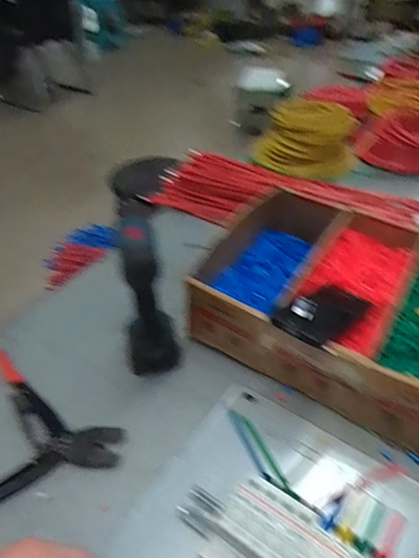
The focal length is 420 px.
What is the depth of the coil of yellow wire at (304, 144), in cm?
104.2
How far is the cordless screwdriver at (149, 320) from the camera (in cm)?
53.3
